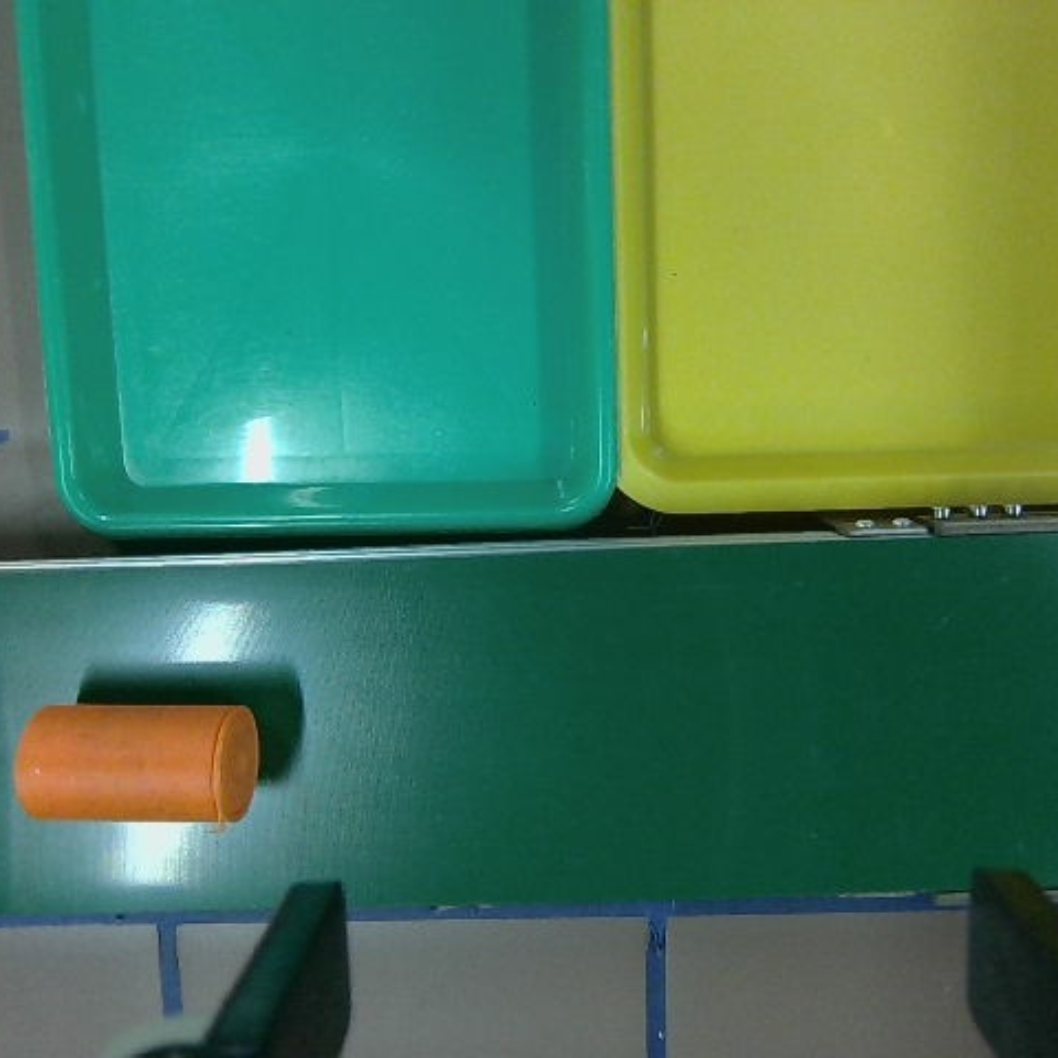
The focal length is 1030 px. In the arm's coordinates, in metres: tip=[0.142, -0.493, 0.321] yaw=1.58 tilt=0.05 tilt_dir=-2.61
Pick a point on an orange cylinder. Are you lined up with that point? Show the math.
Orange cylinder: at (93, 761)
Going straight down, the gripper lands at: (622, 627)
Error right in the image ≈ -0.209 m
Error up in the image ≈ -0.046 m
Image right, in the arm's axes = (cos(yaw), sin(yaw)) = (cos(1.58), sin(1.58)) = (-0.009, 1.000)
Image up, in the arm's axes = (-sin(yaw), cos(yaw)) = (-1.000, -0.009)
Move = error right × image right + error up × image up = -0.209 × (-0.009, 1.000) + (-0.046) × (-1.000, -0.009) = (0.048, -0.209) m
New position = tip + move = (0.142, -0.493) + (0.048, -0.209) = (0.190, -0.702) m
Distance to move = √(0.048² + (-0.209)²) = 0.214 m
Lined up (within 0.02 m)? 0.214 ≥ 0.02, so no
